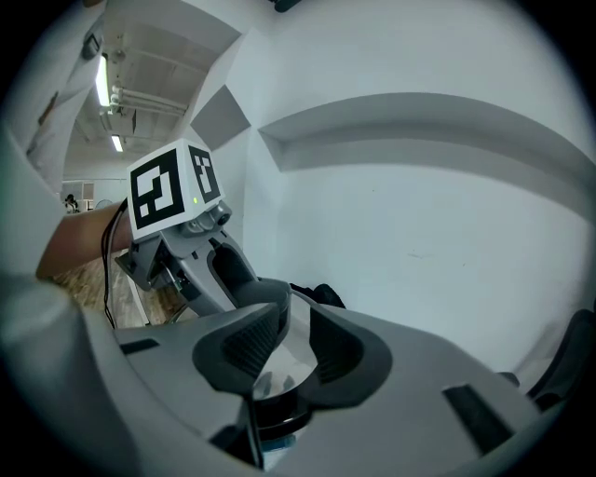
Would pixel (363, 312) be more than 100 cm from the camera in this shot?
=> no
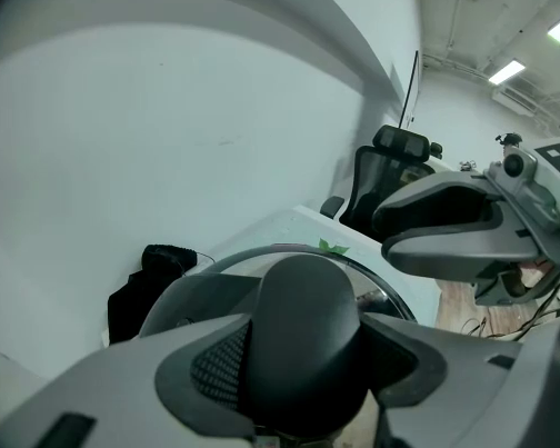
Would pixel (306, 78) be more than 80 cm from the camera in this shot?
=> no
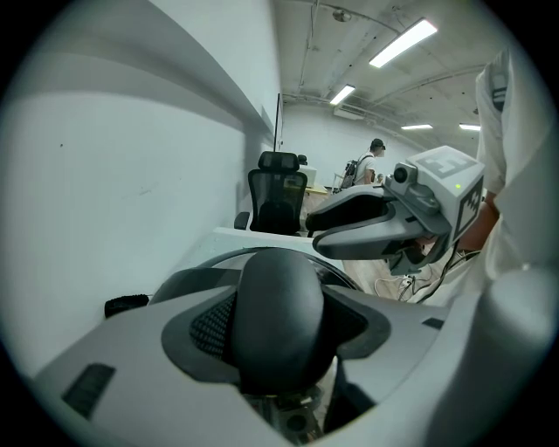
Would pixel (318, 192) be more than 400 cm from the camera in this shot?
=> no
